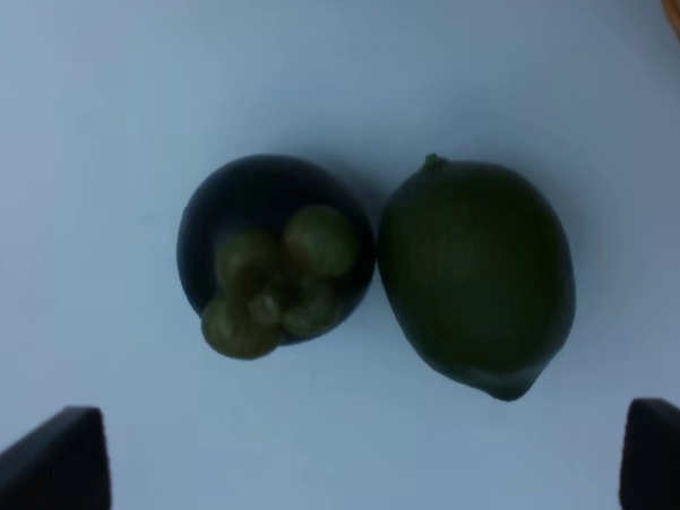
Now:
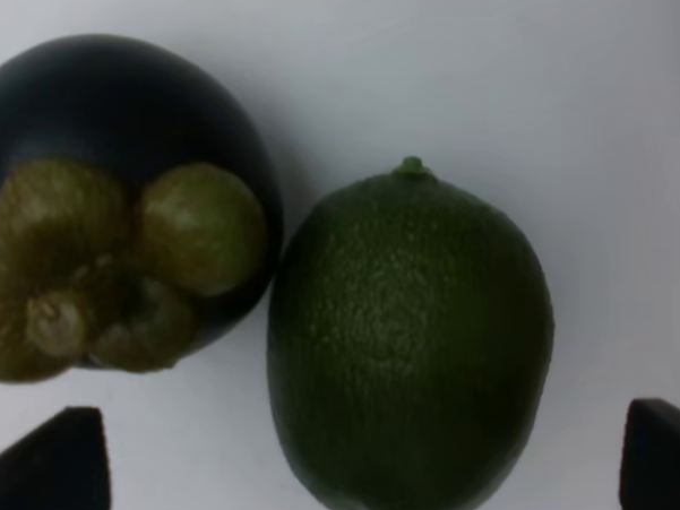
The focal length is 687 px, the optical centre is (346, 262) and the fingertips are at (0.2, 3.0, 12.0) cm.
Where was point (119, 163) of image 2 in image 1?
[266, 222]
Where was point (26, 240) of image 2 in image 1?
[236, 277]
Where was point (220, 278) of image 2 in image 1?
[337, 264]
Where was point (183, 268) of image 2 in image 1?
[316, 264]
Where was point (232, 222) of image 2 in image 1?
[332, 230]
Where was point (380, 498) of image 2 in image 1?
[487, 360]
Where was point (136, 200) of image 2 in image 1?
[281, 238]
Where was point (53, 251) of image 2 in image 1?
[251, 279]
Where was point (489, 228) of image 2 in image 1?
[486, 177]
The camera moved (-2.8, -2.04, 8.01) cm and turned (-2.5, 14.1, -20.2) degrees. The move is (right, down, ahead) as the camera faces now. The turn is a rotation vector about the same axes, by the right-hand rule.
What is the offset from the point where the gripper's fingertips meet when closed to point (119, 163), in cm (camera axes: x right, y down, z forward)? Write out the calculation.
Match in image 1: (266, 222)
Lens distortion: small
With the camera's turn undone = (266, 222) rotated by (2.5, -14.1, 20.2) degrees = (115, 131)
Shift in y = 131 − 163 = -32 px
Pixels from centre = 131 − 262 = -131 px
Depth = (focal length × move down − pixels from centre × move ahead) ÷ shift = (687 × (-2.04) − (-131) × 8.01) ÷ (-32) = (-1401.48 − (-1049.31)) ÷ (-32) = -352.17 ÷ (-32) = 11.0 cm
Right of the camera = (x − centre x) × depth ÷ focal length = (119 − 346) × 11.0 ÷ 687 = -3.6 cm
Down from the camera = (y − centre y) × depth ÷ focal length = (163 − 262) × 11.0 ÷ 687 = -1.6 cm
From the fingertips = (right, down, depth) − fingertips = (-3.6, -1.6, 11.0) − (0.2, 3.0, 12.0) = (-3.8, -4.6, -1.0) cm
Would closing now pinch that exact spot? no
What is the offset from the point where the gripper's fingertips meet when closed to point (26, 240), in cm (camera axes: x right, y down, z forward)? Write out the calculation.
Match in image 1: (236, 277)
Lens distortion: small
With the camera's turn undone = (236, 277) rotated by (2.5, -14.1, 20.2) degrees = (62, 175)
Shift in y = 175 − 240 = -65 px
Pixels from centre = 175 − 262 = -87 px
Depth = (focal length × move down − pixels from centre × move ahead) ÷ shift = (687 × (-2.04) − (-87) × 8.01) ÷ (-65) = (-1401.48 − (-696.87)) ÷ (-65) = -704.61 ÷ (-65) = 10.8 cm
Right of the camera = (x − centre x) × depth ÷ focal length = (26 − 346) × 10.8 ÷ 687 = -5.0 cm
Down from the camera = (y − centre y) × depth ÷ focal length = (240 − 262) × 10.8 ÷ 687 = -0.3 cm
From the fingertips = (right, down, depth) − fingertips = (-5.0, -0.3, 10.8) − (0.2, 3.0, 12.0) = (-5.2, -3.3, -1.2) cm
Would closing now pinch that exact spot? no
